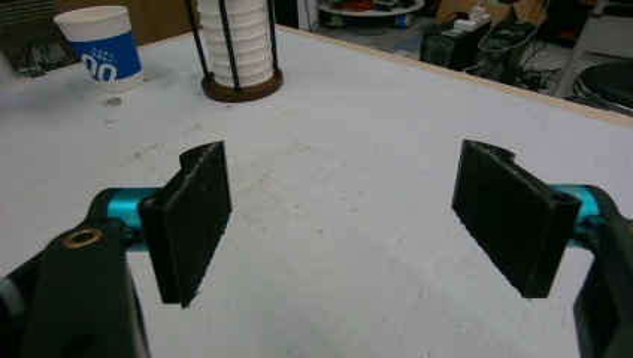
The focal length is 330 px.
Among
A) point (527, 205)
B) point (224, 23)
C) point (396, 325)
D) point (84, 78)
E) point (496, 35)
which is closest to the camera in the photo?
point (527, 205)

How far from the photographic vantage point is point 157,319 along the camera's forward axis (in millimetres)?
189

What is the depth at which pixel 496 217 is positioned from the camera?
0.295 feet

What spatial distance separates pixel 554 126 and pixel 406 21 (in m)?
2.762

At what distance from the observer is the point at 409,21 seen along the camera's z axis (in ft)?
9.089

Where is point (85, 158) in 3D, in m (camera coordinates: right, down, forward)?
(-0.227, -0.020, 0.317)

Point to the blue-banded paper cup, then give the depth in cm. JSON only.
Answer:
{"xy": [105, 46], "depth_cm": 39.0}

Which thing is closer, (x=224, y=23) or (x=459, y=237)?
(x=459, y=237)

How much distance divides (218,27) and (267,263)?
27.4 centimetres

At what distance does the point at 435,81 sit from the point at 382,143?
168mm

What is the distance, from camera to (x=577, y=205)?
0.069m

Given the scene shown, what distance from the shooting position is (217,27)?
0.357 metres

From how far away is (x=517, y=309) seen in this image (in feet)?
0.611

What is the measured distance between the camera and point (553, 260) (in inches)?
2.91

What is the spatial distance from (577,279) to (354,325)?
14.2cm

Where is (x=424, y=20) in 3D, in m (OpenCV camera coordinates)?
(0.970, -1.421, 2.875)

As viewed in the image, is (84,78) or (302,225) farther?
(84,78)

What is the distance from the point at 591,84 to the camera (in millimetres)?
867
